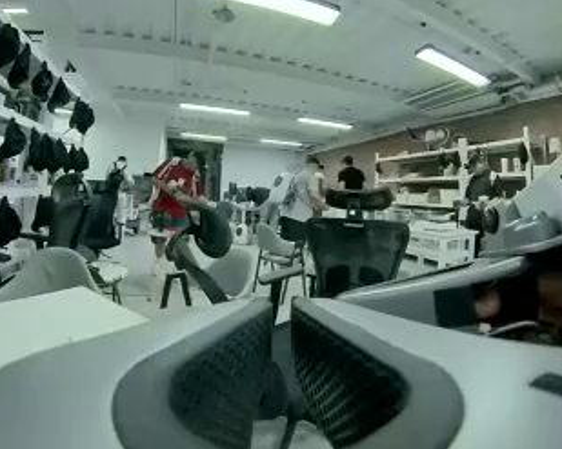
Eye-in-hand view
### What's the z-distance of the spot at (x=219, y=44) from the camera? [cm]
284.6

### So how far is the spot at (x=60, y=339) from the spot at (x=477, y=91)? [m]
4.816

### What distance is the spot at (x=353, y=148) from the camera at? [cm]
495.8

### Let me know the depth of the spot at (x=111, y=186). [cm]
307.4

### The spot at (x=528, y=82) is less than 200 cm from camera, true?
No

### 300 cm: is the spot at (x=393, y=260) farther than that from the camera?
No

